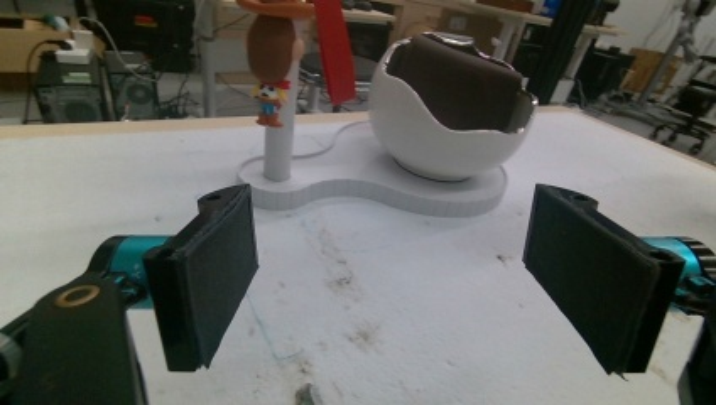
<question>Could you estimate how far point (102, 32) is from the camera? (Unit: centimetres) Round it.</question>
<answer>220</answer>
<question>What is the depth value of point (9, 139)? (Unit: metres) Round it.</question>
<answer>0.28</answer>
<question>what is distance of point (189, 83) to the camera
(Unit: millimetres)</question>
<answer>2341</answer>
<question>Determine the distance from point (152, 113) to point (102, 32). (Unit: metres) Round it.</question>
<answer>1.23</answer>
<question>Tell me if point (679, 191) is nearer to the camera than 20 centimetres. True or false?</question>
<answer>False.</answer>
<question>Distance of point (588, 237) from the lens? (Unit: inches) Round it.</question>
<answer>3</answer>
